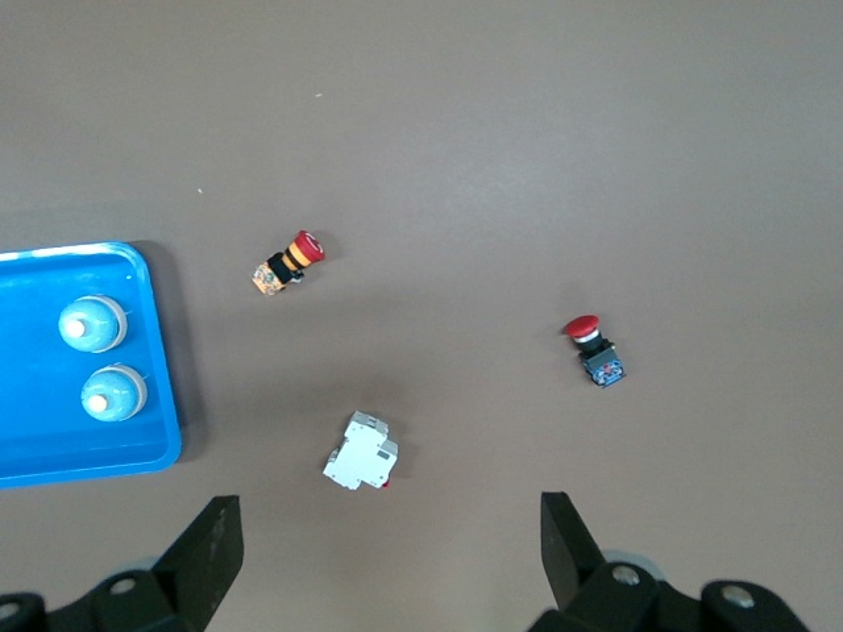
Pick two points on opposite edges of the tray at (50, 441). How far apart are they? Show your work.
Physical size ≈ 26.5 cm
Edge pixels: (67, 247), (92, 477)
Size in pixels = √((92 - 67)² + (477 - 247)²) = 231 px
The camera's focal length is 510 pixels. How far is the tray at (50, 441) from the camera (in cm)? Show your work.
Depth = focal length · physical size / size in pixels = 510 · 26.5 / 231 = 58.5 cm
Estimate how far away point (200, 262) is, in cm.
57.3
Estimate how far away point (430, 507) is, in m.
0.625
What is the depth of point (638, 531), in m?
0.631
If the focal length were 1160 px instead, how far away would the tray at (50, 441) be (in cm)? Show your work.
Depth = focal length · physical size / size in pixels = 1160 · 26.5 / 231 = 133.1 cm
